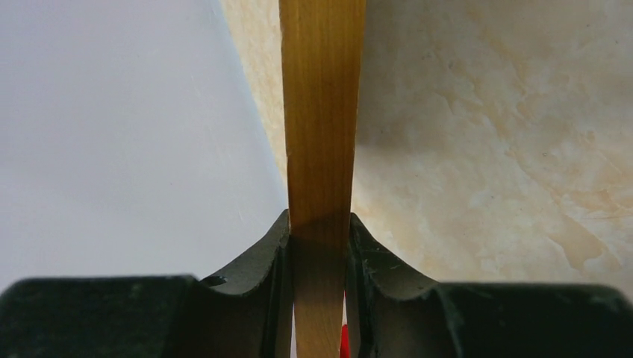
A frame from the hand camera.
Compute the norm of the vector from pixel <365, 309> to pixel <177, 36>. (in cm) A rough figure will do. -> 65 cm.
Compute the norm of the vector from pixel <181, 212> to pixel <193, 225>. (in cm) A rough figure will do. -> 3 cm.
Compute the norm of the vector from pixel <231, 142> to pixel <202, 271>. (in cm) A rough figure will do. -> 24 cm.
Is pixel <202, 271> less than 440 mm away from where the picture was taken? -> Nope.
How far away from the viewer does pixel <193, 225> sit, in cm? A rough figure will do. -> 56 cm.
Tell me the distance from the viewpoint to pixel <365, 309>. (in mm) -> 88 mm.
